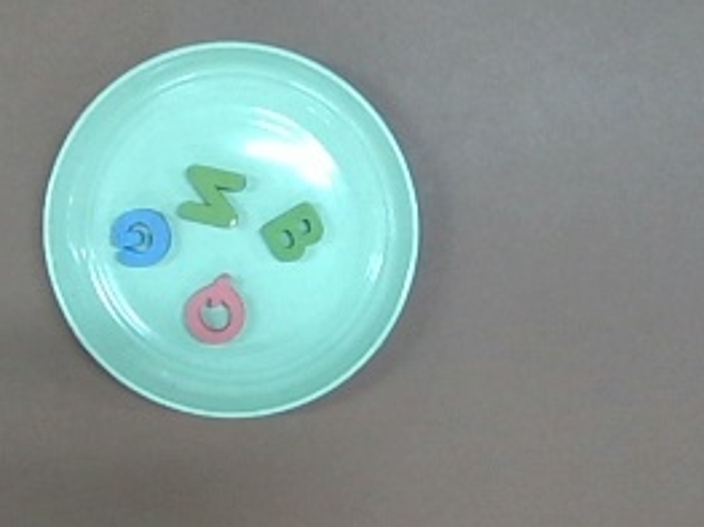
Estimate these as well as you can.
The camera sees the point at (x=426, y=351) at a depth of 58.3 cm.
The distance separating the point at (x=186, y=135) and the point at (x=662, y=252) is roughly 27.0 cm.
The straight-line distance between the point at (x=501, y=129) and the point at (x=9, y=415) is 31.8 cm.
